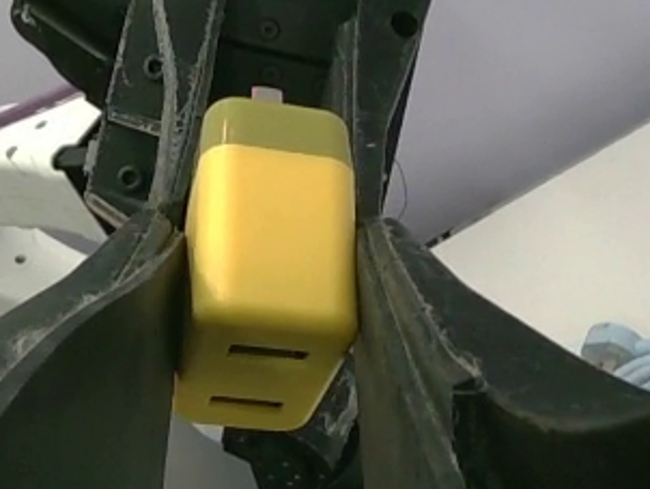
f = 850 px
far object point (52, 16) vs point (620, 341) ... point (620, 341)
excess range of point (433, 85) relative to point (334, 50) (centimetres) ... 52.0
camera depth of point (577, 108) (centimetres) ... 74.4
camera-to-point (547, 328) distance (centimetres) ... 60.9
